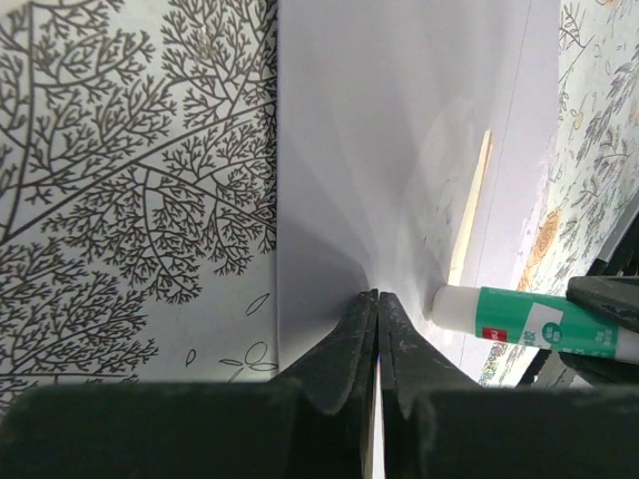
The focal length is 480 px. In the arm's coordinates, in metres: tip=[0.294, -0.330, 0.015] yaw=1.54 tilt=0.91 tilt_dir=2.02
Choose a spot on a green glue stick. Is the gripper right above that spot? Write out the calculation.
Green glue stick: at (524, 319)
Spot straight below the gripper: (364, 294)
Error right in the picture ≈ 0.043 m
Error up in the picture ≈ -0.016 m
Picture right, in the arm's axes = (cos(yaw), sin(yaw)) = (cos(1.54), sin(1.54)) = (0.031, 1.000)
Picture up, in the arm's axes = (-sin(yaw), cos(yaw)) = (-1.000, 0.031)
Move = error right × picture right + error up × picture up = 0.043 × (0.031, 1.000) + (-0.016) × (-1.000, 0.031) = (0.017, 0.043) m
Target = tip + move = (0.294, -0.330) + (0.017, 0.043) = (0.311, -0.287) m
Length of the move = √(0.017² + 0.043²) = 0.046 m
Lined up (within 0.02 m)? 0.046 ≥ 0.02, so no
